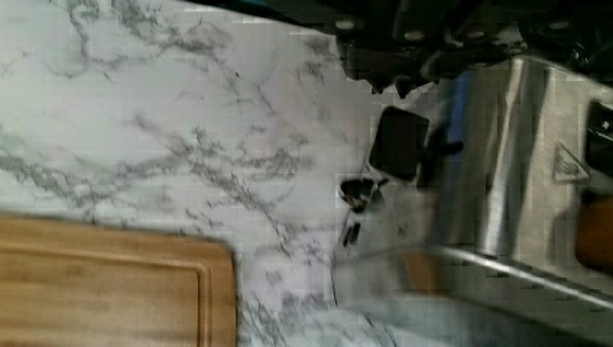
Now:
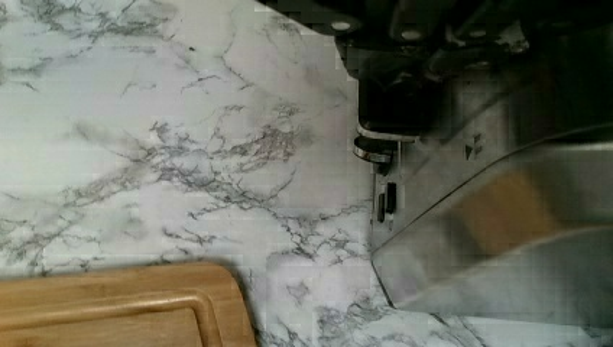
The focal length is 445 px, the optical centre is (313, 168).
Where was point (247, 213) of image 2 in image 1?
[250, 212]
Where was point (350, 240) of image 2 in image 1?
[320, 250]
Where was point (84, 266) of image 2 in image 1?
[123, 224]
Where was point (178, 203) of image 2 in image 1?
[201, 192]
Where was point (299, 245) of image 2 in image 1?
[282, 244]
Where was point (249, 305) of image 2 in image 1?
[236, 279]
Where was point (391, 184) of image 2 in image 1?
[357, 224]
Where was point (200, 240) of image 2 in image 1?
[211, 224]
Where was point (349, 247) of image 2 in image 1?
[318, 255]
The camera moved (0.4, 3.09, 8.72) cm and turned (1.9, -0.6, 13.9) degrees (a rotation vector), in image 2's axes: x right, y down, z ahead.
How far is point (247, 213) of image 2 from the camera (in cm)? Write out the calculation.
Same point in image 1: (250, 212)
Lens distortion: small
Corrected for the turn = (250, 212) rotated by (-1.9, 0.6, -13.9) degrees = (269, 240)
Disparity in y = 240 - 213 = 27 px
Pixels from centre = 240 - 168 = 72 px
Depth = (focal length * move down - pixels from centre * move ahead) / disparity = (445 * 3.09 - 72 * 8.72) / 27 = (1375.05 - 627.84) / 27 = 747.21 / 27 = 27.7 cm
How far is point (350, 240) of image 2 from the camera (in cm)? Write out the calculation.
Same point in image 1: (320, 250)
Lens distortion: small
Corrected for the turn = (320, 250) rotated by (-1.9, 0.6, -13.9) degrees = (346, 261)
Disparity in y = 261 - 240 = 21 px
Pixels from centre = 261 - 168 = 93 px
Depth = (focal length * move down - pixels from centre * move ahead) / disparity = (445 * 3.09 - 93 * 8.72) / 21 = (1375.05 - 810.96) / 21 = 564.09 / 21 = 26.9 cm
